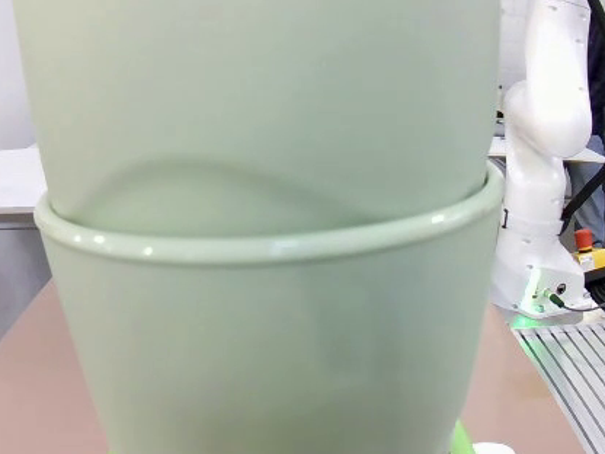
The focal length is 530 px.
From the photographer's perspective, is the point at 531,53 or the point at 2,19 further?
the point at 2,19

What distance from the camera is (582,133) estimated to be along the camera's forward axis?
2.414ft

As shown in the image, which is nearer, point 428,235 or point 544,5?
point 428,235

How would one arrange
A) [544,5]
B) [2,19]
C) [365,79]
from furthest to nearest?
1. [2,19]
2. [544,5]
3. [365,79]

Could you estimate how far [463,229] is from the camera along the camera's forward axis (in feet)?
0.222

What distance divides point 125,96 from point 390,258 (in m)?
0.036

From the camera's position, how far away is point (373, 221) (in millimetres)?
63

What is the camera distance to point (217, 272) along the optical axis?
0.197 feet

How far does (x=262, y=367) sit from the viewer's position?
6.5 cm

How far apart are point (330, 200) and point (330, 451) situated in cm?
3.8

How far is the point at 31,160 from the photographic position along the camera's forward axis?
1.394 meters

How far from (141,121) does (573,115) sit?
0.814 meters

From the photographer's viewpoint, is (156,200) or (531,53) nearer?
(156,200)

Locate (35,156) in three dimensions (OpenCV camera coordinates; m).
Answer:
(-0.800, -0.222, 1.444)

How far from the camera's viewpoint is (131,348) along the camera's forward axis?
6.8 centimetres

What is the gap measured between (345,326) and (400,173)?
0.065ft

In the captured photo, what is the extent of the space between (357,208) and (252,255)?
0.52 inches

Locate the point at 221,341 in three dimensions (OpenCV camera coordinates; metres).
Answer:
(-0.010, 0.014, 0.064)

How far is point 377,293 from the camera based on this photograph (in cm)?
6.4

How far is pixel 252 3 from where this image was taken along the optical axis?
2.02 inches

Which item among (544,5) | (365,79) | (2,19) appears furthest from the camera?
(2,19)

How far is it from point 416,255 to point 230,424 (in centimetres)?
3.4

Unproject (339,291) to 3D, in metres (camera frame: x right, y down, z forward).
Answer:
(0.004, 0.008, 0.062)
